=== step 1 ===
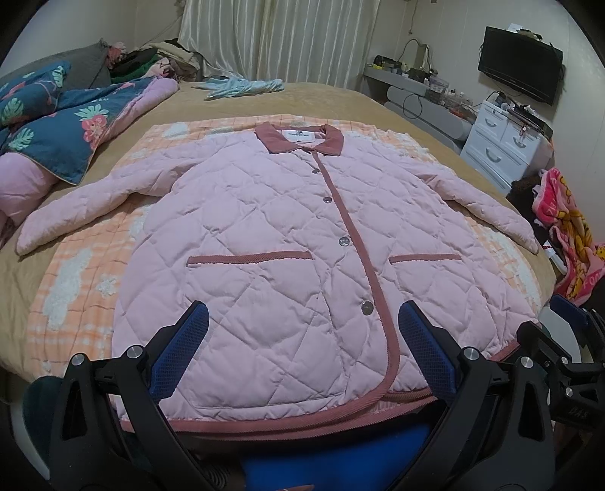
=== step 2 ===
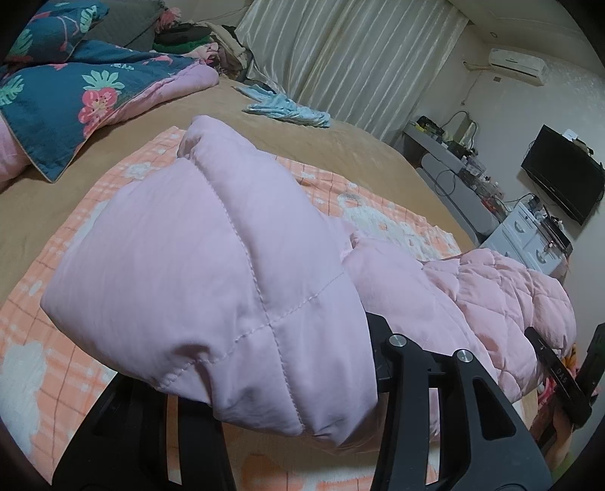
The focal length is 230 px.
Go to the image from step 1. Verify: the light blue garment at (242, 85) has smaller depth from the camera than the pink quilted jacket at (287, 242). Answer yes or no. no
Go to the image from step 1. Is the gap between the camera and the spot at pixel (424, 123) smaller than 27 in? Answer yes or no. no
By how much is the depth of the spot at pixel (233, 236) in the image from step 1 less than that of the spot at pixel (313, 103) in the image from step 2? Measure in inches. 79
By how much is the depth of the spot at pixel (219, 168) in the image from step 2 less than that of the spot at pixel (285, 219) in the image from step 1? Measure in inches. 10
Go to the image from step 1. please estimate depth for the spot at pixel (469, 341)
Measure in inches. 8
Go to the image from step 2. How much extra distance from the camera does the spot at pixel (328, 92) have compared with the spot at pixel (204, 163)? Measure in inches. 84
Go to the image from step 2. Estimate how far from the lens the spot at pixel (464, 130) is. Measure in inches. 80
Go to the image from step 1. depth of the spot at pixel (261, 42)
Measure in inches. 73
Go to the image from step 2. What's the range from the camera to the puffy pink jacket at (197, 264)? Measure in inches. 2
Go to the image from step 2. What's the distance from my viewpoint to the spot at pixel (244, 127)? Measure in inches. 27
